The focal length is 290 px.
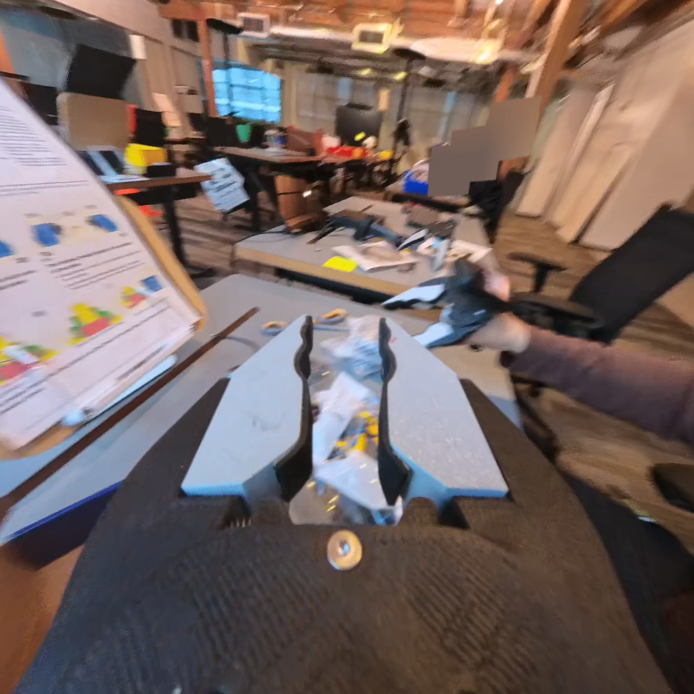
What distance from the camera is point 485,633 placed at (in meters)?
0.041

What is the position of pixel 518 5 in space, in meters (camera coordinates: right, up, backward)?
(2.853, 5.686, -4.854)

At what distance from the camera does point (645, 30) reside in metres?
4.545

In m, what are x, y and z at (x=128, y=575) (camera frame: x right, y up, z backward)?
(-0.037, -0.039, -0.050)

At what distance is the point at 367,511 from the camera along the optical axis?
1.049ft

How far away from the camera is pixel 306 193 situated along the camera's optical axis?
3.530 ft

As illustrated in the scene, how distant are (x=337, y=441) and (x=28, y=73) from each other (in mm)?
6773

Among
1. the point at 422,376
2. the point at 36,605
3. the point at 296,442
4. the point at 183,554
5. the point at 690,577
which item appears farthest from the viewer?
the point at 690,577

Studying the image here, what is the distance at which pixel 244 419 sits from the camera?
0.079 meters

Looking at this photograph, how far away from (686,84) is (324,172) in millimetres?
4850

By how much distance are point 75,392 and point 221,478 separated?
39.0cm

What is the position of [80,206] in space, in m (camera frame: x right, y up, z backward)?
(-0.352, 0.185, -0.384)

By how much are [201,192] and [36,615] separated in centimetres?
550.5

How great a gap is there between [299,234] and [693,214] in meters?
1.245

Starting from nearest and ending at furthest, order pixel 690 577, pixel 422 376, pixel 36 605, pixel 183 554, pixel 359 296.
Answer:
pixel 183 554 → pixel 422 376 → pixel 36 605 → pixel 690 577 → pixel 359 296

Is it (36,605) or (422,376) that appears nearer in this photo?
(422,376)

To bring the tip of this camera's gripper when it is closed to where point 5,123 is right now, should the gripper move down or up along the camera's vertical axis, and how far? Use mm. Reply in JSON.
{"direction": "up", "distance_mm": 255}

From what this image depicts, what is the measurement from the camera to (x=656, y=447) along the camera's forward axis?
4.640 ft

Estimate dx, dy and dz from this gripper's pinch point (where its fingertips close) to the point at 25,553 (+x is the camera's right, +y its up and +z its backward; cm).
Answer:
(-27.8, -19.4, -10.0)

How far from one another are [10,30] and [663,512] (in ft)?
25.698

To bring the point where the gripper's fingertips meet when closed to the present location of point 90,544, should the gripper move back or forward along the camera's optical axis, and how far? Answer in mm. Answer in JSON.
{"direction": "back", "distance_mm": 98}

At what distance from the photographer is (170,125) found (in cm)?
475.4

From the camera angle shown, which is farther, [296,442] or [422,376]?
[422,376]

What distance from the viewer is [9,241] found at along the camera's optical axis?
1.027 ft

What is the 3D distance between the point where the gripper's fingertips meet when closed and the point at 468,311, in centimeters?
30.7

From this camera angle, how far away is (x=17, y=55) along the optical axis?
3.844 meters
